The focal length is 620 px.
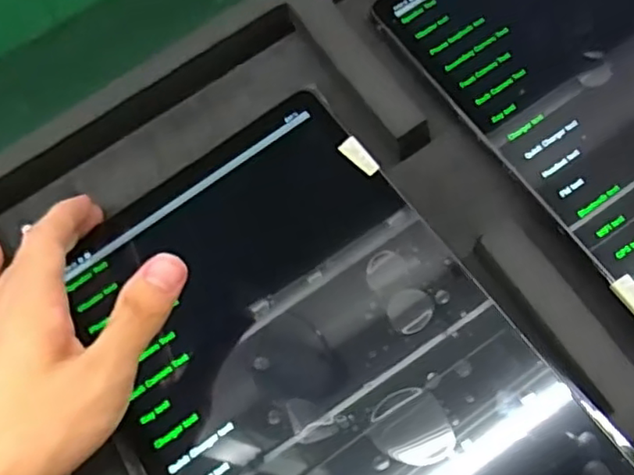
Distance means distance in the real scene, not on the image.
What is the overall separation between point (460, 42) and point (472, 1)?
0.087 ft

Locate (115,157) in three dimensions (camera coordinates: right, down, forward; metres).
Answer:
(-0.102, -0.041, 0.357)

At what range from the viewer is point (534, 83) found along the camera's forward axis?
0.308m

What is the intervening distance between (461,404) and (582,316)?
0.224 ft

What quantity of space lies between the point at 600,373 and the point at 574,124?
12.3 centimetres

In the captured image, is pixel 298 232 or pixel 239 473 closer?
pixel 239 473

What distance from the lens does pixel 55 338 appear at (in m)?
0.260

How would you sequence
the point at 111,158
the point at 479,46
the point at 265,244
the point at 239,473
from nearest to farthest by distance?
the point at 239,473 < the point at 479,46 < the point at 111,158 < the point at 265,244

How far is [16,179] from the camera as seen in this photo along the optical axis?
35.7cm

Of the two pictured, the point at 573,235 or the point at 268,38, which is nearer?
the point at 573,235

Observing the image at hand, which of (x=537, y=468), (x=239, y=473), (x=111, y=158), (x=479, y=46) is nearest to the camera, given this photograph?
(x=537, y=468)

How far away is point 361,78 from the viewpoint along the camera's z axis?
32.0 centimetres

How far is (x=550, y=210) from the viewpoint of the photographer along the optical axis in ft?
0.922

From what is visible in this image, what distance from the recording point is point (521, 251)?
0.903 ft

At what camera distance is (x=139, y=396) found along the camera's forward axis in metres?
0.295

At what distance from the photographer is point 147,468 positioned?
0.921 ft

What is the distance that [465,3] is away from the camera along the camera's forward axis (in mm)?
336

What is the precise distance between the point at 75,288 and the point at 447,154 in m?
0.195

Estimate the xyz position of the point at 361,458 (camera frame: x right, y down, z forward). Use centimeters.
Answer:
(2.0, 9.4, 25.8)

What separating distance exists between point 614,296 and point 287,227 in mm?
325

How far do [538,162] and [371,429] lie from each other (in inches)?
5.89

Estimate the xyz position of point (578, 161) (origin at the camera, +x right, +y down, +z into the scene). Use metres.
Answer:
(0.127, -0.038, 0.286)

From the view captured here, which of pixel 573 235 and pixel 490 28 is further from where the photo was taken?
pixel 490 28
